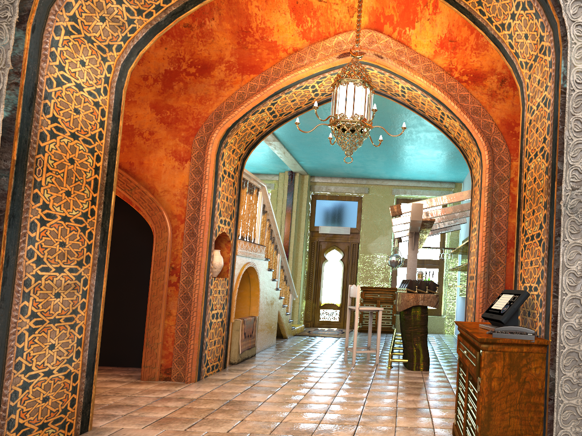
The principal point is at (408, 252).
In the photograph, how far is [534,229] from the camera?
3.67 meters

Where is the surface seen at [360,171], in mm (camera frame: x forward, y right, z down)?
(13389, -1341, -2241)

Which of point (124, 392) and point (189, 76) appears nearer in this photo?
point (124, 392)

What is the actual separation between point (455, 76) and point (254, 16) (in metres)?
2.76

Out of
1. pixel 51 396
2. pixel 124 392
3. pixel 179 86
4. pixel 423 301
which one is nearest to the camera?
pixel 51 396

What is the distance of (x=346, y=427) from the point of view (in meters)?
4.54

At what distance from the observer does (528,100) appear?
13.5 feet

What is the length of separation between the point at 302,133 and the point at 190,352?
5525 millimetres

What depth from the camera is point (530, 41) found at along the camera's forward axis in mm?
3793

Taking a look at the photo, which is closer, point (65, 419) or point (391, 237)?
point (65, 419)

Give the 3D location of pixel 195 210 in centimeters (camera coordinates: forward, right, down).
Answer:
(635, -279, -56)

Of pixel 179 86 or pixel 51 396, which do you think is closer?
pixel 51 396

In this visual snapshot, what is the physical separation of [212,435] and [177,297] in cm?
271

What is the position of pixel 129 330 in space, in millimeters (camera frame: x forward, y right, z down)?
(7055, -4030, 1130)

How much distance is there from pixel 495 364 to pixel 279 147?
366 inches

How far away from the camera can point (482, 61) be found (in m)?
6.50

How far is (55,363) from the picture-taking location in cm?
369

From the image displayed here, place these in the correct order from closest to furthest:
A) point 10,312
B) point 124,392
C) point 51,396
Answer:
point 10,312 → point 51,396 → point 124,392

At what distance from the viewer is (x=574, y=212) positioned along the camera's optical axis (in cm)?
308

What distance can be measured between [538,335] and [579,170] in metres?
1.14

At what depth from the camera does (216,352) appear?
22.6 feet

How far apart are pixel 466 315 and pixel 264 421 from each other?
138 inches

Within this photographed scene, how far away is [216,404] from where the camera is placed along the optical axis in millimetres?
5176
